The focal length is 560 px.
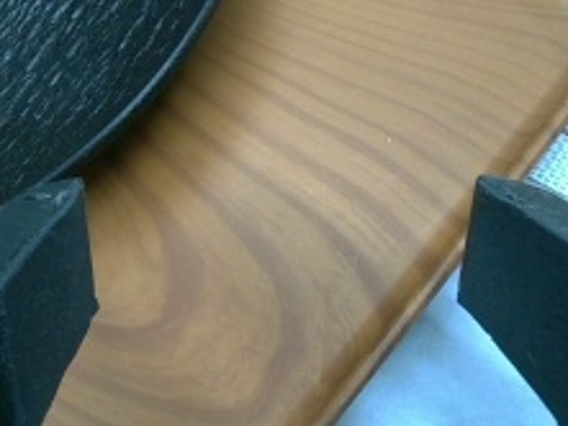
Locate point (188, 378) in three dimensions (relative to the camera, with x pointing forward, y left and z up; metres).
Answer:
(0.126, 0.022, -0.038)

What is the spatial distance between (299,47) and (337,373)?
90 mm

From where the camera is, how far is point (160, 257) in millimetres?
140

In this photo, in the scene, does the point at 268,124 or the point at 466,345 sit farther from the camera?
the point at 268,124

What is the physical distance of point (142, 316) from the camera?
134 millimetres

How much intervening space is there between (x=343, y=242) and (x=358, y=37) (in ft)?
0.200

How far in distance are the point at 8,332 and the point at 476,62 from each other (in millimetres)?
127

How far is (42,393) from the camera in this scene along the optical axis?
0.253ft

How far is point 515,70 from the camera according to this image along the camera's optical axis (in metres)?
0.145

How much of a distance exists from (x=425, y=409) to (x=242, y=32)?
114mm

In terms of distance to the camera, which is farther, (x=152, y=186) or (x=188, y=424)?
(x=152, y=186)

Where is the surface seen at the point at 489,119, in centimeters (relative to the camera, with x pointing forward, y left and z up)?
(14.0, -4.9, 2.3)

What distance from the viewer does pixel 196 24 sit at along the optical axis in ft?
0.473

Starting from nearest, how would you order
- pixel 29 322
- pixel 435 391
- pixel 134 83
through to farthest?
pixel 29 322 < pixel 435 391 < pixel 134 83

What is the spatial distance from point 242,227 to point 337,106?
41mm

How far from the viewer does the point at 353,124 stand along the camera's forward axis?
0.146 m

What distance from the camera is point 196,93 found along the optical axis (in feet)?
0.524

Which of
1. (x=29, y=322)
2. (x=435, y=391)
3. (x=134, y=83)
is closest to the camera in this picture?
(x=29, y=322)

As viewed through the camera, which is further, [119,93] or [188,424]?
[119,93]

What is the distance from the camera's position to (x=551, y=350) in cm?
8.3

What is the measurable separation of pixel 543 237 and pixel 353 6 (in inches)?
4.04

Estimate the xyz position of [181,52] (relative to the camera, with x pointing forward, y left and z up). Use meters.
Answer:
(0.143, 0.027, 0.041)

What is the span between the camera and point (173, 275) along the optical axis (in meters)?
0.137
